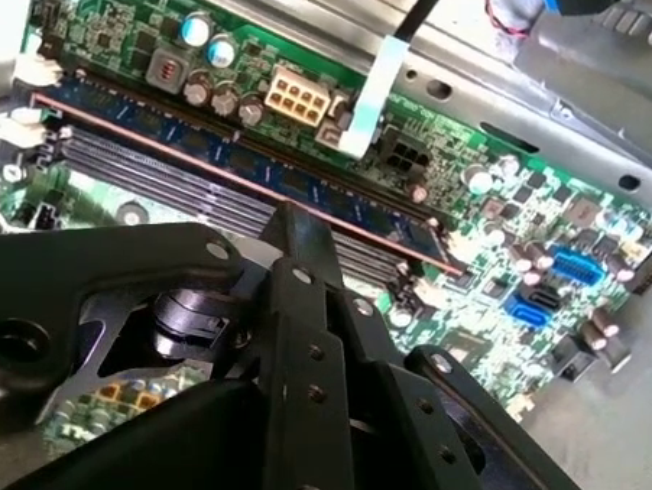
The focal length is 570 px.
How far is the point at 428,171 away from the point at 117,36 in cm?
11.3

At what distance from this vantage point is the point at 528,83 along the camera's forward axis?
206 millimetres

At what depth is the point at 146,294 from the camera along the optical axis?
9.4 centimetres

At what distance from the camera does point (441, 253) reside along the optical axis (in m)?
0.190

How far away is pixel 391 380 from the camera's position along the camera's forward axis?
3.77 inches

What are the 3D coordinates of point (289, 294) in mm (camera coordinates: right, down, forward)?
(-7, 9, 110)

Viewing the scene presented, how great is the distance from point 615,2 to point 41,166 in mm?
167

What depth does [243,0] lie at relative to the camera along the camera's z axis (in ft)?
0.594

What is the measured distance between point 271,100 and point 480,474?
0.122 meters

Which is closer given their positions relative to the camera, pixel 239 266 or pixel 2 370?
pixel 2 370

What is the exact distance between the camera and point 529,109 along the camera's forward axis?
211mm

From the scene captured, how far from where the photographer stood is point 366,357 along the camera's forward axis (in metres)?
0.105

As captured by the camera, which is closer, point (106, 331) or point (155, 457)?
point (155, 457)

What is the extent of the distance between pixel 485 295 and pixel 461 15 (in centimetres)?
10.7

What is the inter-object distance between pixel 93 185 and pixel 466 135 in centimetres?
13.2

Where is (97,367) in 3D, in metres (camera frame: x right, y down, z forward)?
(-0.038, 0.020, 0.091)

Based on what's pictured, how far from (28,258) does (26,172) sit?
5.21 inches

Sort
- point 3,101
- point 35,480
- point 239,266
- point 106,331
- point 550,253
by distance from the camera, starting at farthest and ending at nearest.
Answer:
point 550,253 → point 3,101 → point 239,266 → point 106,331 → point 35,480

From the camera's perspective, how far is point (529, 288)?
230 millimetres

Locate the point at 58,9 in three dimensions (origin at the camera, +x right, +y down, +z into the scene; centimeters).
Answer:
(-8.1, -7.2, 16.7)

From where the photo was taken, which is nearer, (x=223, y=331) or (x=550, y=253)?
(x=223, y=331)

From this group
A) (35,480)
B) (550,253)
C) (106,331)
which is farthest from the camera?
(550,253)

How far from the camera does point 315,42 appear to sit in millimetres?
187
